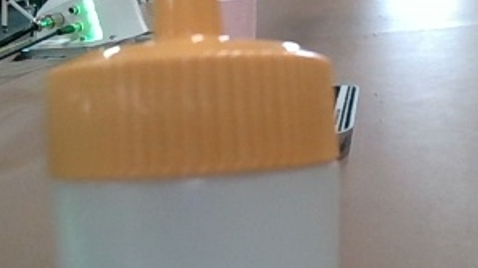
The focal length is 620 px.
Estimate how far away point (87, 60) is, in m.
0.102
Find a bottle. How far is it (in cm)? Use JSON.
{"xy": [194, 148], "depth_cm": 9.7}
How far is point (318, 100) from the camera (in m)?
0.108
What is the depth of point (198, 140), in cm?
9.7
